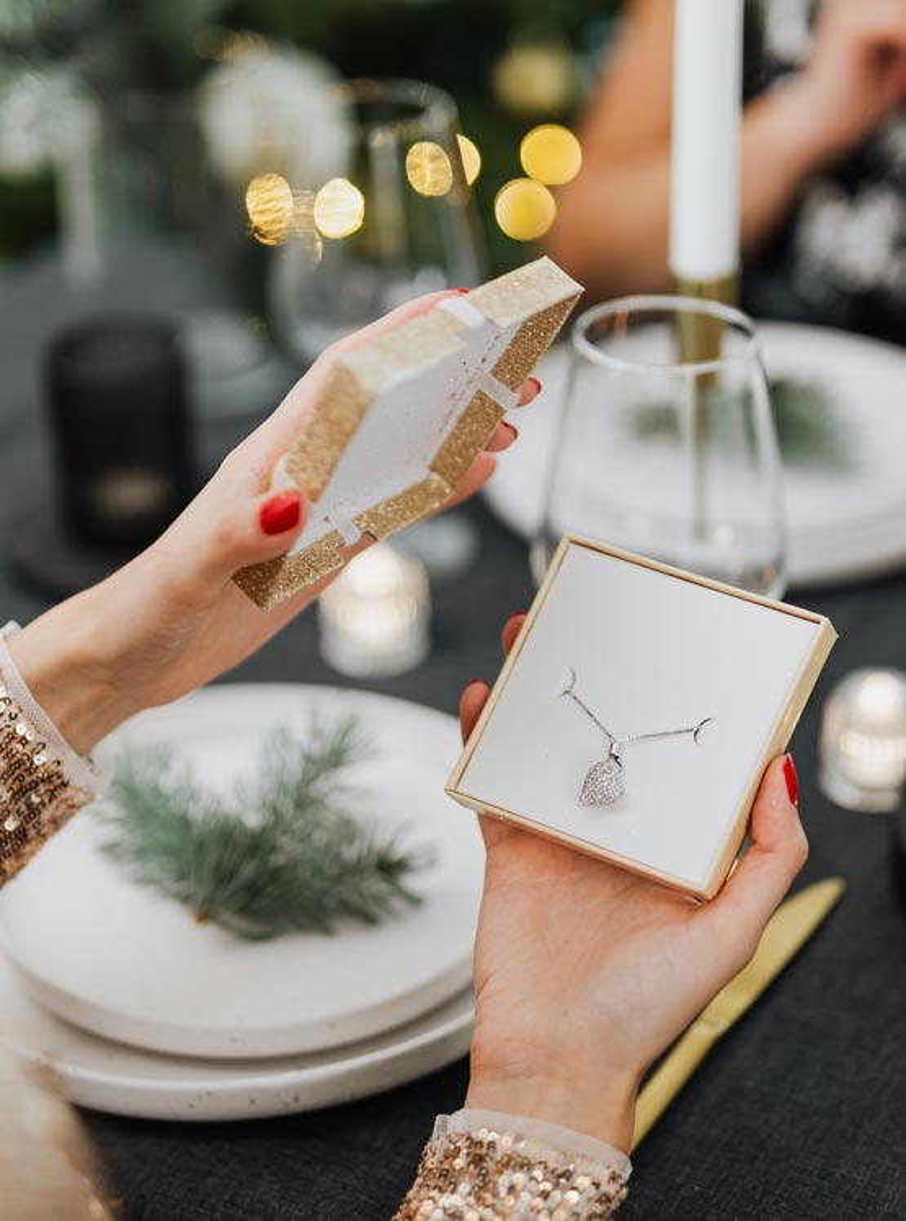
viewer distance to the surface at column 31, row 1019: 775 millimetres
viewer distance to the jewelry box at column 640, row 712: 730 millimetres
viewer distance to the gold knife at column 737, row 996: 795 millimetres
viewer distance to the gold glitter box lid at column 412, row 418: 676 millimetres
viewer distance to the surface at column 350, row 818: 814 millimetres
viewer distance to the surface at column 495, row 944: 733 millimetres
